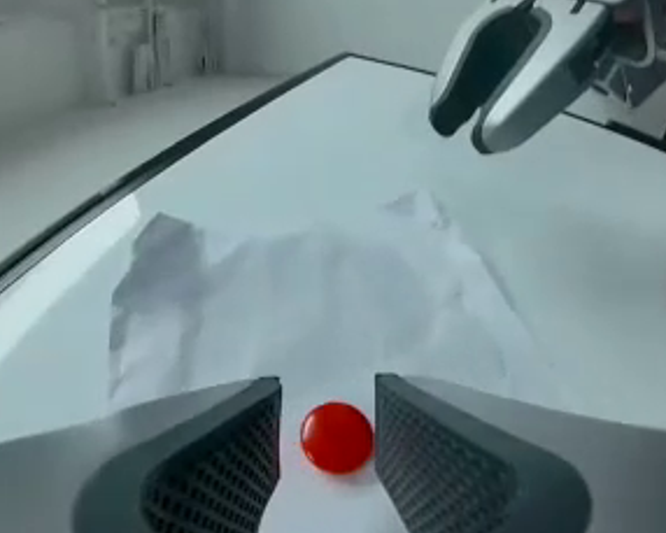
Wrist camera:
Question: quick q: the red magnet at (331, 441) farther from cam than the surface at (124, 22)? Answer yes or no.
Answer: No

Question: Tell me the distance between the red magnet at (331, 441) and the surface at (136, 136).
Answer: roughly 60.1 inches

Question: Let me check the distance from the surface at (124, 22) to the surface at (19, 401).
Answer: I get 79.3 inches.

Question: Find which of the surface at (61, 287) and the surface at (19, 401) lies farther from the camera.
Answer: The surface at (61, 287), I'd say.

